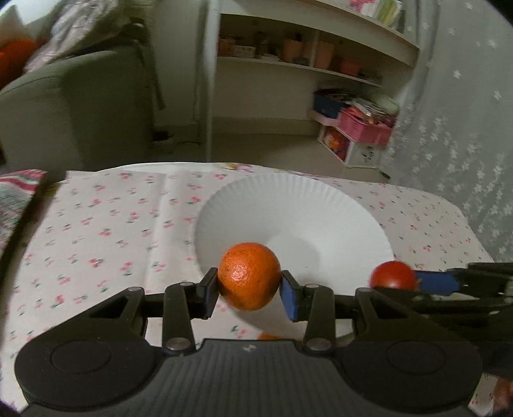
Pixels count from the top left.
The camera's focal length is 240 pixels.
Carrying the red tomato @ (x=392, y=274) to the orange @ (x=250, y=271) means a horizontal move to the left in the frame.
the white ribbed plate @ (x=321, y=235) is the destination; in depth from the camera, the red tomato @ (x=392, y=274) goes farther
Pushing the orange @ (x=250, y=271) to the white ribbed plate @ (x=321, y=235) moves it, in depth from the camera, farther
